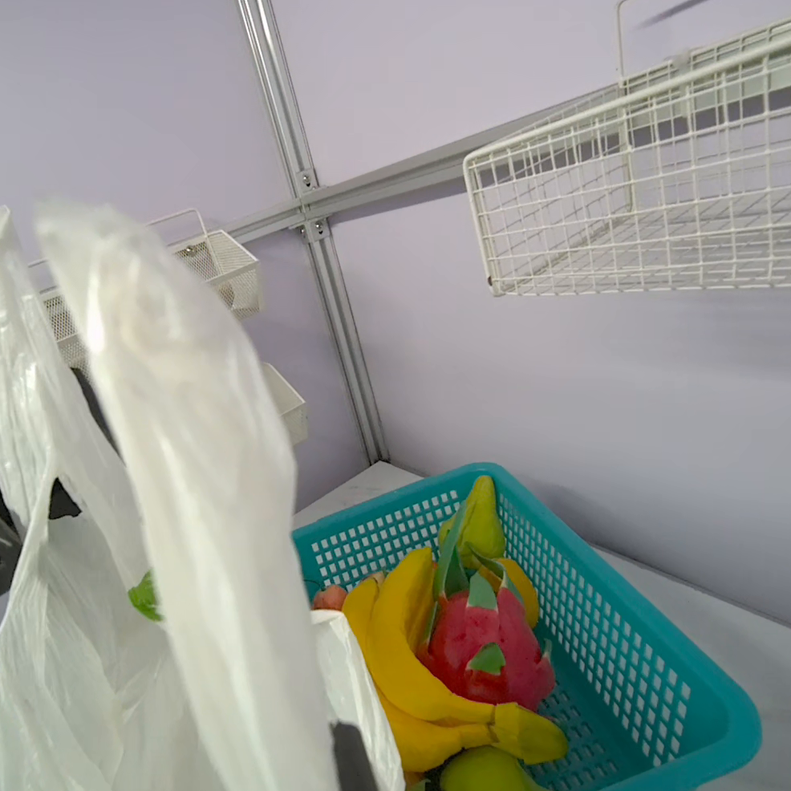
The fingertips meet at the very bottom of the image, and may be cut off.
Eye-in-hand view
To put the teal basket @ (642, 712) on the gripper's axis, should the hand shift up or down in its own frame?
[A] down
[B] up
A
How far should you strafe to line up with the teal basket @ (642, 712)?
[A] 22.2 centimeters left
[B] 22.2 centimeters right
B
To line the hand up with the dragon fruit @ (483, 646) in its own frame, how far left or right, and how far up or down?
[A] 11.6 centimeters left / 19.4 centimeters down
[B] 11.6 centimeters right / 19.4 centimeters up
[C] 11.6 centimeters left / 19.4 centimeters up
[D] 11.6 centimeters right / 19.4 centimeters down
D
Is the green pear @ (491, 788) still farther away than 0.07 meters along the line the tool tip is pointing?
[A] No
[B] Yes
B
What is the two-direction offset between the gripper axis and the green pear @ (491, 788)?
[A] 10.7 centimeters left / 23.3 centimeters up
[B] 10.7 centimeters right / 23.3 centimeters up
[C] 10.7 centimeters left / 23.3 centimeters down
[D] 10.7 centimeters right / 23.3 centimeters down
D
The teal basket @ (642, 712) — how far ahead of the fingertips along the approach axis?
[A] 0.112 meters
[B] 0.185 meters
B
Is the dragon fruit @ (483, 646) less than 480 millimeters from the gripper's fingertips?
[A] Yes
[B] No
A
